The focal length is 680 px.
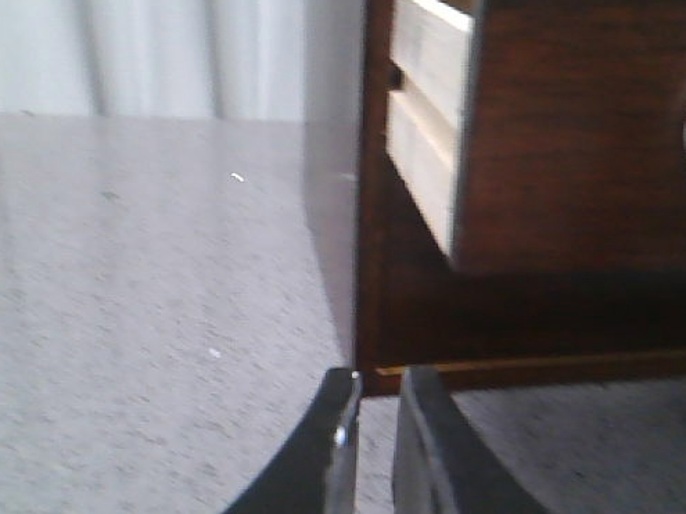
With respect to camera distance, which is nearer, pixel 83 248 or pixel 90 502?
pixel 90 502

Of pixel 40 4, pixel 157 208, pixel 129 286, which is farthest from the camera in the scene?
pixel 40 4

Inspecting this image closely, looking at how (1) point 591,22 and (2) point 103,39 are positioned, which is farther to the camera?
(2) point 103,39

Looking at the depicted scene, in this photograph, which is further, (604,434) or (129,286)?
(129,286)

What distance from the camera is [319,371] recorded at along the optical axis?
0.34 metres

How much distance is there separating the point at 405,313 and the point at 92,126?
0.53m

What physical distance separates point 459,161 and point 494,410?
0.597 feet

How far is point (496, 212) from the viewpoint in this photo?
16.8 cm

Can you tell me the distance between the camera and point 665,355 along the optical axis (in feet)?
1.08

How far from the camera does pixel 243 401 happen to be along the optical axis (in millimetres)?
320

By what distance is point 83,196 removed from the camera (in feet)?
1.80

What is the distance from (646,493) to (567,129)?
0.18m

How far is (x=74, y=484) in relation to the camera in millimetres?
275

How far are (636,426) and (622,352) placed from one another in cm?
3.7

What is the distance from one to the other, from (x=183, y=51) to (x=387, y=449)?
1.906ft

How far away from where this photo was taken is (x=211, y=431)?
30.1cm

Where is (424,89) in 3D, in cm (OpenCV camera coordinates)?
(2.5, -5.1, 20.3)

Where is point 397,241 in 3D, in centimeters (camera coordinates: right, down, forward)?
(2.3, -0.7, 29.0)

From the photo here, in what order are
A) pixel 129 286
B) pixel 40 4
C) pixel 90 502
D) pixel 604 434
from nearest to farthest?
pixel 90 502, pixel 604 434, pixel 129 286, pixel 40 4

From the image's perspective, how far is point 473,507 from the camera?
0.244 ft

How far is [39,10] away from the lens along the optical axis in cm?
71.5

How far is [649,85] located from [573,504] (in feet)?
0.57

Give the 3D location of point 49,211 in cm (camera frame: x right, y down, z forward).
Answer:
(-21.5, -3.4, 51.7)
